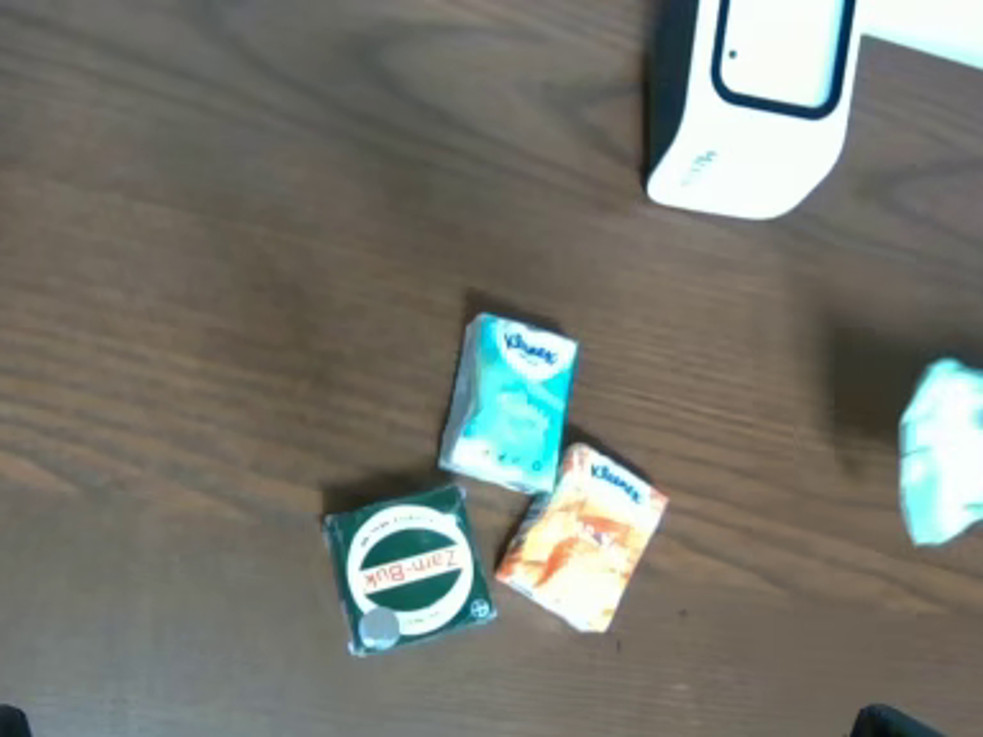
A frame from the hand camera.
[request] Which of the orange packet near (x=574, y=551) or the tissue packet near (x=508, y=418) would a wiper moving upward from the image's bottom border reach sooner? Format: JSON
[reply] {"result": "the orange packet"}
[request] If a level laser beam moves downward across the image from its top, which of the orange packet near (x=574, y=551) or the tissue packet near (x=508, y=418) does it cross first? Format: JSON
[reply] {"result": "the tissue packet"}
